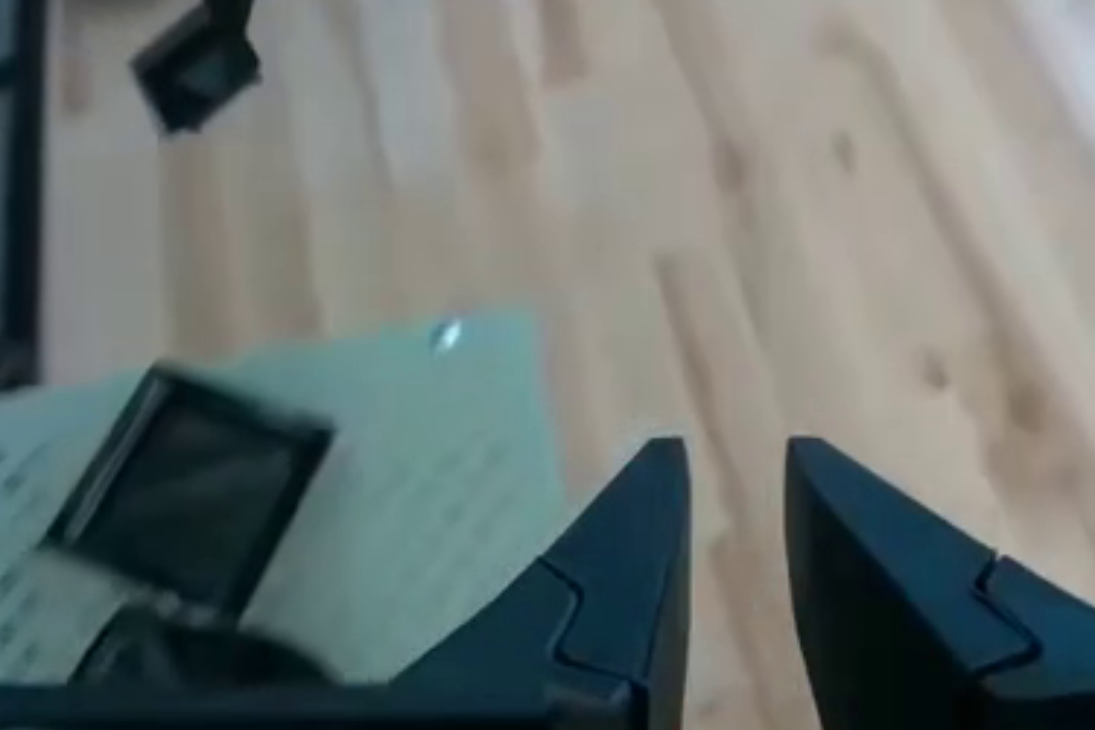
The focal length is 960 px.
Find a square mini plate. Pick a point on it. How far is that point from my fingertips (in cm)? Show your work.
Where the fingertips would meet: pixel (762, 489), depth ~ 10.9 cm
Square mini plate: pixel (176, 518), depth ~ 28.6 cm
Forward = object depth - fingertip depth = 28.6 - 10.9 = 17.7 cm
Right of the fingertips ~ -15.9 cm
Down from the fingertips ~ 3.9 cm
Straight-line distance = sqrt(forward**2 + right**2 + down**2) = sqrt(17.7**2 + (-15.9)**2 + 3.9**2) = 24.1 cm
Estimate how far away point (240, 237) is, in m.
0.516
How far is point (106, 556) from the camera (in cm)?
27.9
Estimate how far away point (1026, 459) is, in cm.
47.8
